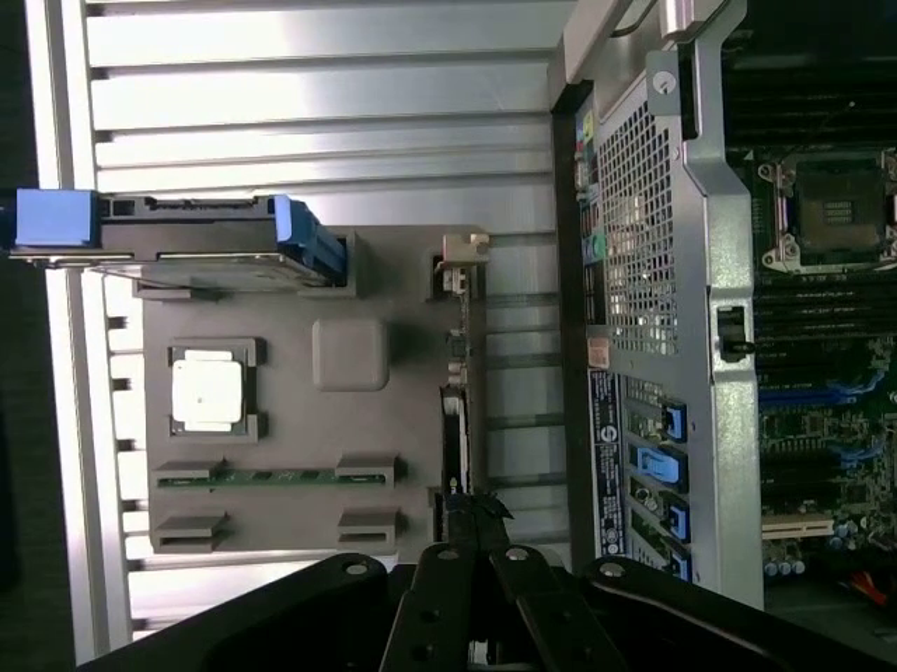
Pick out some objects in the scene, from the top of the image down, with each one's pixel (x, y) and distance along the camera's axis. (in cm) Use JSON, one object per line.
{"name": "metal computer case", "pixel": [673, 217], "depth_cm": 21.9}
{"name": "computer motherboard", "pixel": [824, 231], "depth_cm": 34.6}

